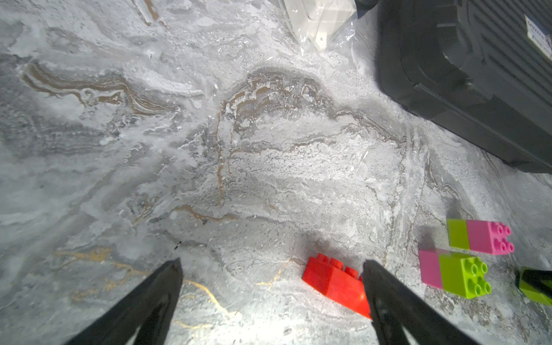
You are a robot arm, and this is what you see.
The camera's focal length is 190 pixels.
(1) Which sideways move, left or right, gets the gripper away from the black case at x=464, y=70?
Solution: left
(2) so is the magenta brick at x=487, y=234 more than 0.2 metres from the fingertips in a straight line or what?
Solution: Yes.
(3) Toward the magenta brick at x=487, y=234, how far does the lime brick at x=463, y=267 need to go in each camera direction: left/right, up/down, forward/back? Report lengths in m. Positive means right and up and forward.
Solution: [+0.05, +0.02, +0.03]
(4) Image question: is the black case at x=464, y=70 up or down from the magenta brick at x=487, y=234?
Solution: up
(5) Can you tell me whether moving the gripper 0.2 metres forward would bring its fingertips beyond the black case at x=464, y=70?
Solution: Yes.
